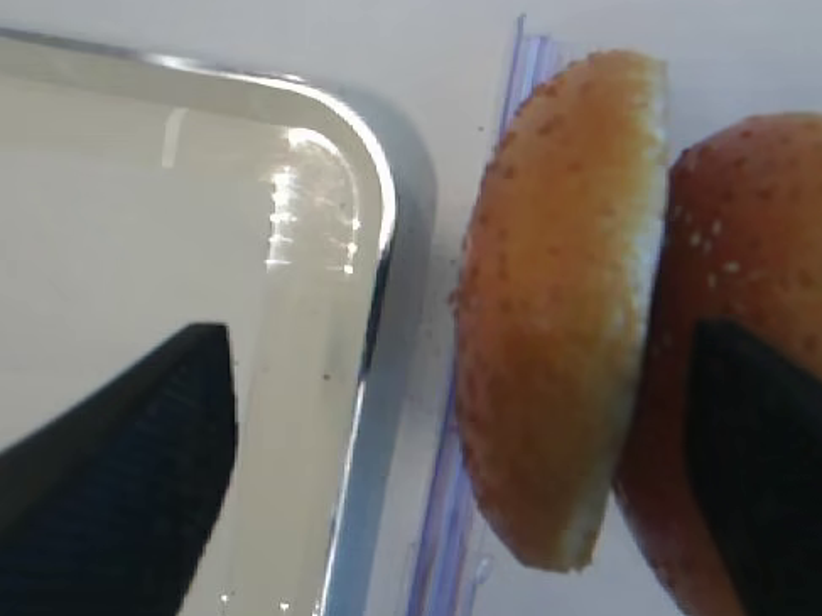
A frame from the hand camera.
> How far are the pincers' tips from the tray at x=115, y=198?
approx 4.9 in
